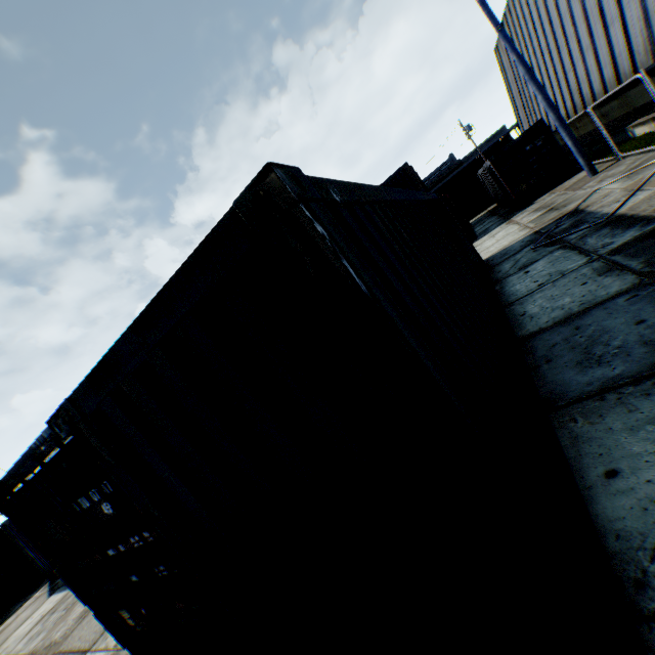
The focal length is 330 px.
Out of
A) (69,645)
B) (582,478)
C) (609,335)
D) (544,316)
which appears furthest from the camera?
(69,645)

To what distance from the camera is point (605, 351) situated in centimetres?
379

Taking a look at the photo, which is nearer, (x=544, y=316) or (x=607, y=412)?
(x=607, y=412)

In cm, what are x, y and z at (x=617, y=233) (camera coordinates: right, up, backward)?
(566, 183, -639)

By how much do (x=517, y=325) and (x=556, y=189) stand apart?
13.1 meters

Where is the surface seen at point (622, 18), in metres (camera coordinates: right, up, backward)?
(11.07, 11.57, -12.28)

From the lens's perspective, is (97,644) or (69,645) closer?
(97,644)

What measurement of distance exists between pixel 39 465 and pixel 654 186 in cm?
1174

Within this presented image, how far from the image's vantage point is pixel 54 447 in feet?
9.71

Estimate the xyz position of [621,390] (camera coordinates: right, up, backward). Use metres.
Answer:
(2.86, -0.61, -3.18)

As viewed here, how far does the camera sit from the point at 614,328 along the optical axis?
4.04m

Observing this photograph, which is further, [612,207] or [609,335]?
[612,207]

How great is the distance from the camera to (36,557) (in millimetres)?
13078

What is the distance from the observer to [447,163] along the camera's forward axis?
5644 centimetres

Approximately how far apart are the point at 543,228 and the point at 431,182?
50.9 metres

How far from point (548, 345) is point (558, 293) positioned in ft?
5.84

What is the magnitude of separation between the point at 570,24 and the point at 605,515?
2307cm

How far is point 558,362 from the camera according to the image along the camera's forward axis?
418 centimetres

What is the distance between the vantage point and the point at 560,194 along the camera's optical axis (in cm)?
1329

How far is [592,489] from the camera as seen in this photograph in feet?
8.41

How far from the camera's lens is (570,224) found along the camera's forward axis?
8906mm

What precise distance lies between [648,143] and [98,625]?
2024 cm

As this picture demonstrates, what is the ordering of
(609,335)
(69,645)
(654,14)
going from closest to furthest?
1. (609,335)
2. (69,645)
3. (654,14)
